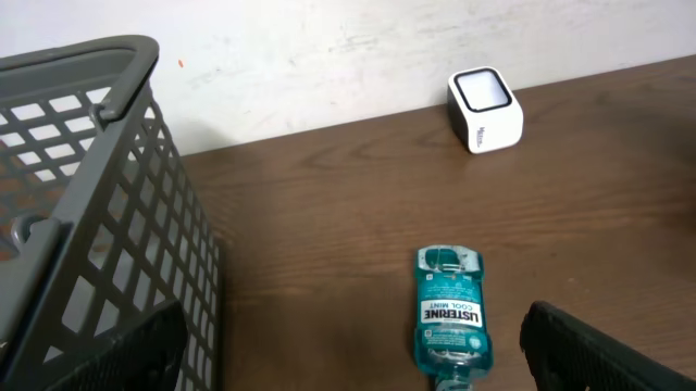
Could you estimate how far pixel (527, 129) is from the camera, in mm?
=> 581 mm
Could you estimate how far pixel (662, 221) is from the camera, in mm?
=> 422 mm
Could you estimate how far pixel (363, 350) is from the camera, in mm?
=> 366 mm
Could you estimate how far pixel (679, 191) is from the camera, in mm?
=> 450 mm
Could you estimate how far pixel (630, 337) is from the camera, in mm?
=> 337 mm
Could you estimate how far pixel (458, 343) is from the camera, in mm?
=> 320 mm
